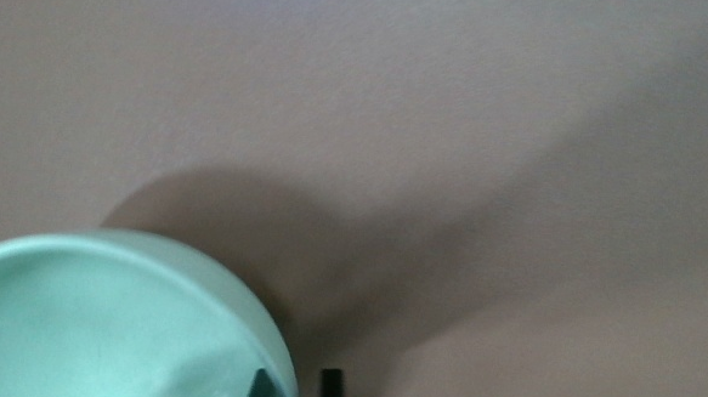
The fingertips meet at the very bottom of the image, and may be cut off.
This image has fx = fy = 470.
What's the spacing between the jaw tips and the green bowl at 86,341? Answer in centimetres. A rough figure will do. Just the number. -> 9
